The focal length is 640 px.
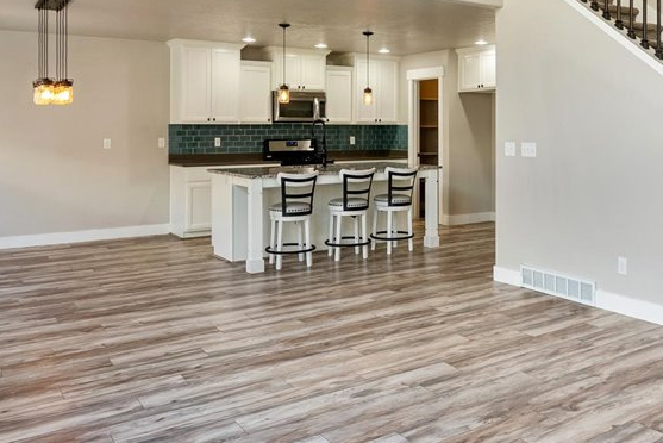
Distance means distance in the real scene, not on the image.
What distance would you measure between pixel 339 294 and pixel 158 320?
1323 millimetres

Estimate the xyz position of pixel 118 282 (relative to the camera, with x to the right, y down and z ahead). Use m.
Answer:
(-1.79, 0.49, 6.23)

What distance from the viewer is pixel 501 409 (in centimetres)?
305

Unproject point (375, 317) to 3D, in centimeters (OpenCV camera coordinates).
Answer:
(35, 66, 468)

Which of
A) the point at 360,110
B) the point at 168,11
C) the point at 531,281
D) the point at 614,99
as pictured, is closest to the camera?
the point at 614,99

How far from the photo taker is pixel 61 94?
6428 millimetres

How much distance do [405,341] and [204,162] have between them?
5343mm

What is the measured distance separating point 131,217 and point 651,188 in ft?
22.0

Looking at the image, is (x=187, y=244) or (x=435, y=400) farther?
(x=187, y=244)

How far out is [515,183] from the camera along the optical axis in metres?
5.21

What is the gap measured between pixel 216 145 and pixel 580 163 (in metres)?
5.76

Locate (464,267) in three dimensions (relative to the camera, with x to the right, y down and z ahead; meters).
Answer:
(1.31, 0.44, 6.13)

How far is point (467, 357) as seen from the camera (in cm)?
376

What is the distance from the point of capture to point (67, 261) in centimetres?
736

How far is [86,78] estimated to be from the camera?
8.37 meters

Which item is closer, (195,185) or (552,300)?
(552,300)

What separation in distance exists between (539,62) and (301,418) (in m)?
3.28

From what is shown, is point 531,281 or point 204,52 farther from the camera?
point 204,52

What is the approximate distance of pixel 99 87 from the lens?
8460mm

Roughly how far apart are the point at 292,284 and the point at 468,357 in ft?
7.60

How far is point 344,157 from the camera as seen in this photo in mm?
9630

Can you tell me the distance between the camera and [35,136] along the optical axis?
8263mm

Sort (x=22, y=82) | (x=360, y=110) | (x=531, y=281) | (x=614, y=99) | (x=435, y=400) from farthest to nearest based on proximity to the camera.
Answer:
(x=360, y=110)
(x=22, y=82)
(x=531, y=281)
(x=614, y=99)
(x=435, y=400)
